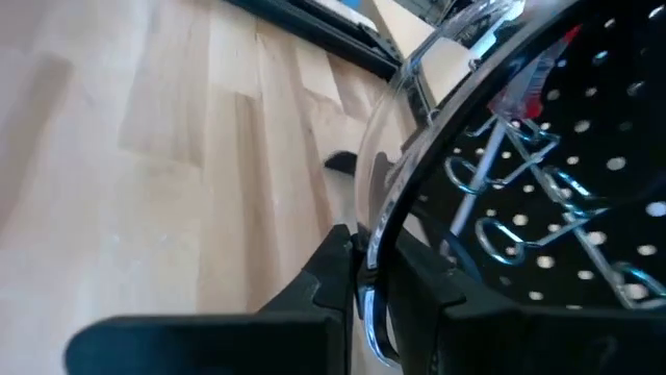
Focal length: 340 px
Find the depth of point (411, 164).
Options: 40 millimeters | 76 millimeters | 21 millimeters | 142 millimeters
76 millimeters
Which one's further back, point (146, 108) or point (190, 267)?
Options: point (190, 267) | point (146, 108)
point (146, 108)
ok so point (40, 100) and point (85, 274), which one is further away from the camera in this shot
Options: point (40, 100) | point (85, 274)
point (40, 100)
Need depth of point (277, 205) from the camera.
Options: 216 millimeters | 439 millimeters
216 millimeters
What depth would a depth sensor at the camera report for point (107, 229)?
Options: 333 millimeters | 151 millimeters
151 millimeters
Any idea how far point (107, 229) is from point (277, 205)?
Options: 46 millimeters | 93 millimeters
93 millimeters
